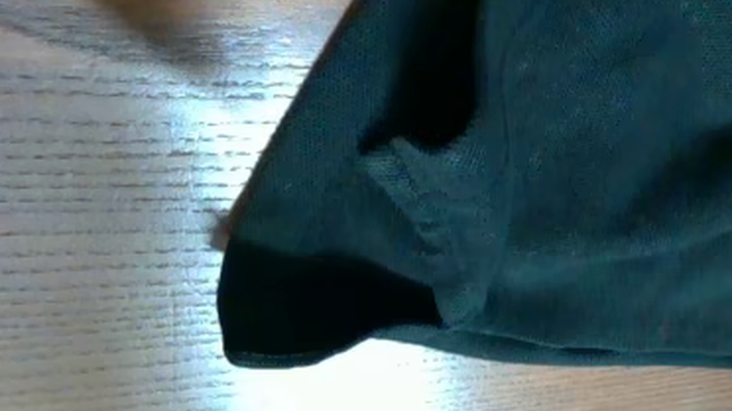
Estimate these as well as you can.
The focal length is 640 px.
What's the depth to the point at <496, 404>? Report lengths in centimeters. about 19.7 cm
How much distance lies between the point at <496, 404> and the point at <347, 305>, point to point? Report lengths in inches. about 3.0 in
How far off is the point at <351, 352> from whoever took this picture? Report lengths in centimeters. about 17.1 cm
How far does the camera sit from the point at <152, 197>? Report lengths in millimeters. about 135 mm
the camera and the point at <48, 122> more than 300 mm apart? no
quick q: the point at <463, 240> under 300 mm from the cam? yes
